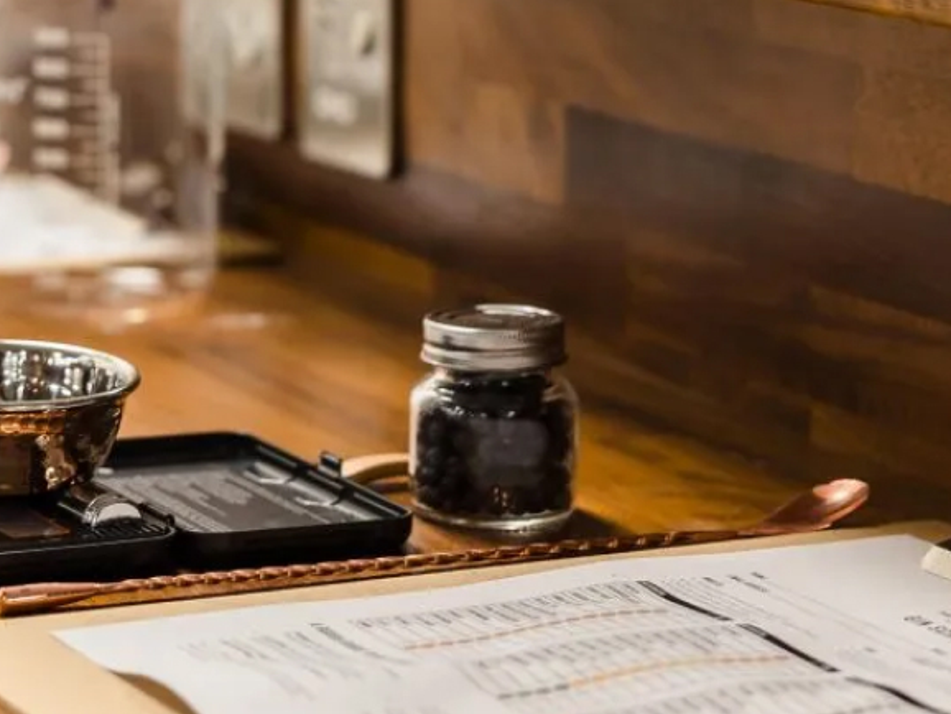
What depth would a depth sensor at the camera report for the digital kitchen scale seen at (122, 517)?
About 1.54 m
distance from camera to the copper bar spoon seen at (422, 565)?
About 1.52 m
